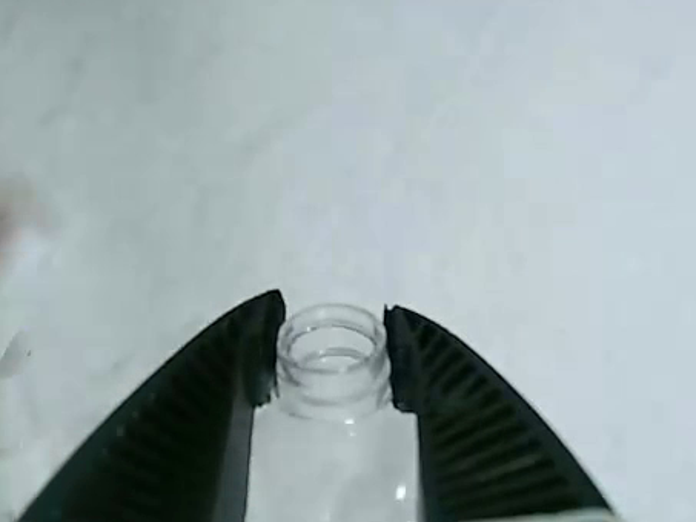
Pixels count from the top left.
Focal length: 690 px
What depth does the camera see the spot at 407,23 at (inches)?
9.5in

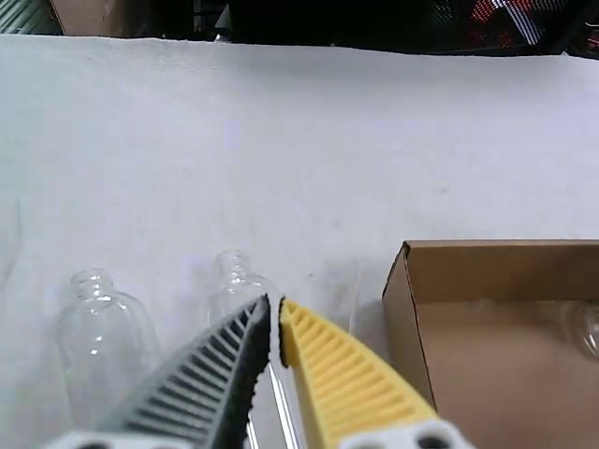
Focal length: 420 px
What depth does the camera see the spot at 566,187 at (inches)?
12.3in

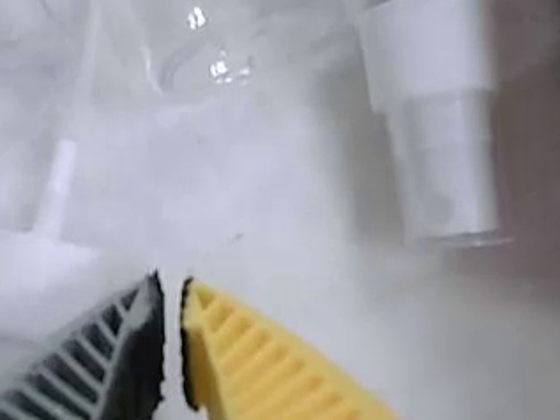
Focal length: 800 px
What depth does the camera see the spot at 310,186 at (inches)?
6.9in

